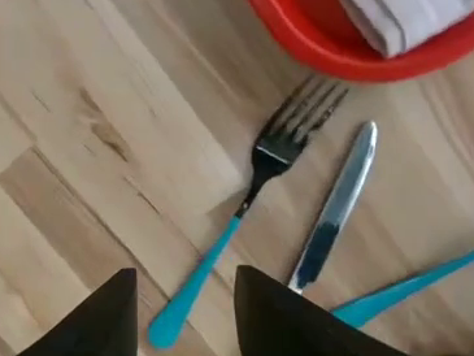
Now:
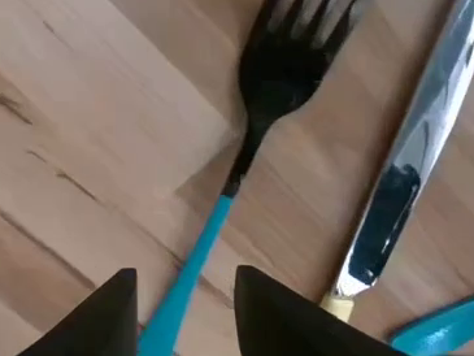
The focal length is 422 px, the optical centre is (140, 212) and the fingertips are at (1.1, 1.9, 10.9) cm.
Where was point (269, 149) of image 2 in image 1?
[263, 195]
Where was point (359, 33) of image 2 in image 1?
[313, 143]
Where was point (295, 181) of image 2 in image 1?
[275, 215]
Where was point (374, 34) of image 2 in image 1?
[322, 144]
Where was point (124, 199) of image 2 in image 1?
[174, 214]
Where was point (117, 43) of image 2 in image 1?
[189, 127]
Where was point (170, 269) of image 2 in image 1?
[194, 261]
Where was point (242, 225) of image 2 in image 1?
[241, 238]
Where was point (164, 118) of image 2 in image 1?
[207, 170]
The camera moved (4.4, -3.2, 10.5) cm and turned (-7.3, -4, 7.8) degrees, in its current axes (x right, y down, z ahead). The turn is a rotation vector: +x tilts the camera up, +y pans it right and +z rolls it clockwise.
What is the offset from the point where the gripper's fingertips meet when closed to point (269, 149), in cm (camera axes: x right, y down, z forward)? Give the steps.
Same point in image 1: (263, 195)
Lens distortion: small
Without the rotation = (263, 195) rotated by (7.3, 4, -7.8) degrees = (291, 120)
Disparity in y = 120 - 149 = -29 px
Pixels from centre = 120 - 212 = -92 px
Depth = (focal length * move down - pixels from centre * move ahead) / disparity = (422 * (-3.2) - (-92) * 10.5) / (-29) = (-1350.4 - (-966)) / (-29) = -384.4 / (-29) = 13.3 cm
Right of the camera = (x - centre x) * depth / focal length = (269 - 140) * 13.3 / 422 = 4.1 cm
Down from the camera = (y - centre y) * depth / focal length = (149 - 212) * 13.3 / 422 = -2.0 cm
From the fingertips = (right, down, depth) - fingertips = (4.1, -2.0, 13.3) - (1.1, 1.9, 10.9) = (3.0, -3.9, 2.4) cm
Between the fingers? no
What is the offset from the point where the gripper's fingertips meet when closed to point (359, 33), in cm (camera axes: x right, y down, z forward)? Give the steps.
Same point in image 1: (313, 143)
Lens distortion: small, but the shift is too small to rely on once the turn is undone
Depth by eye ≈ 12.2 cm
Right of the camera = (x - centre x) * depth / focal length = (359 - 140) * 12.2 / 422 = 6.3 cm
Down from the camera = (y - centre y) * depth / focal length = (33 - 212) * 12.2 / 422 = -5.2 cm
From the fingertips = (right, down, depth) - fingertips = (6.3, -5.2, 12.2) - (1.1, 1.9, 10.9) = (5.2, -7.1, 1.3) cm
Between the fingers? no
